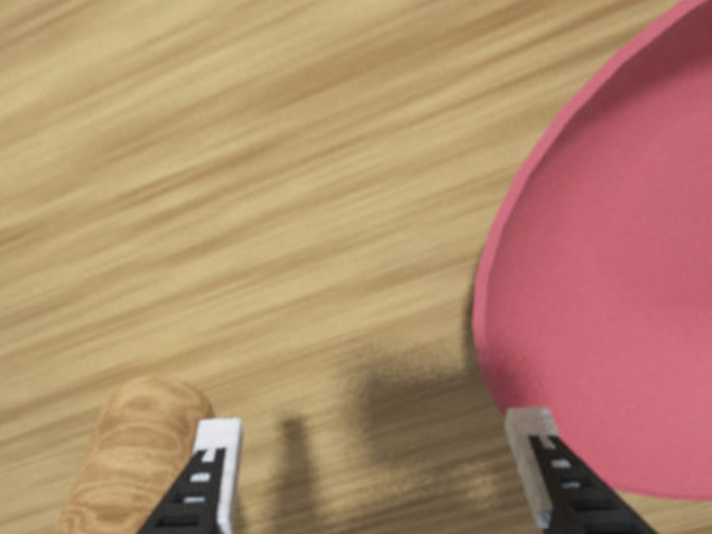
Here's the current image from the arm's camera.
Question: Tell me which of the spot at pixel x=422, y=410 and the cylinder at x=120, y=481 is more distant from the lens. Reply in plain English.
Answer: Checking the spot at pixel x=422, y=410 against the cylinder at x=120, y=481, the farther from the camera turns out to be the spot at pixel x=422, y=410.

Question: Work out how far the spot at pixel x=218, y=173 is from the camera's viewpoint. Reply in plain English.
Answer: The depth at the spot at pixel x=218, y=173 is 18.2 cm.

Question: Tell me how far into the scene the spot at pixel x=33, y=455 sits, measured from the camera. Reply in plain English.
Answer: From where the picture was taken, the spot at pixel x=33, y=455 is about 24.6 cm away.

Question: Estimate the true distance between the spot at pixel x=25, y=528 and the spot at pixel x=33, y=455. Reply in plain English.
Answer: Taking depth into account, the spot at pixel x=25, y=528 and the spot at pixel x=33, y=455 are 5.0 cm apart.

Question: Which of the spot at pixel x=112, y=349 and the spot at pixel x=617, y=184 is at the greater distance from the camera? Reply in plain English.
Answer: Ranking the spot at pixel x=112, y=349 and the spot at pixel x=617, y=184 by depth, the farther comes out as the spot at pixel x=112, y=349.

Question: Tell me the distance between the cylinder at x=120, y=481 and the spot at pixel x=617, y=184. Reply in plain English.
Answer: The distance separating the cylinder at x=120, y=481 and the spot at pixel x=617, y=184 is roughly 17.4 cm.

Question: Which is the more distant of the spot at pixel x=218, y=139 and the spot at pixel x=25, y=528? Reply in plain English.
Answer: Between the spot at pixel x=25, y=528 and the spot at pixel x=218, y=139, the one that lies farther from the camera is the spot at pixel x=25, y=528.

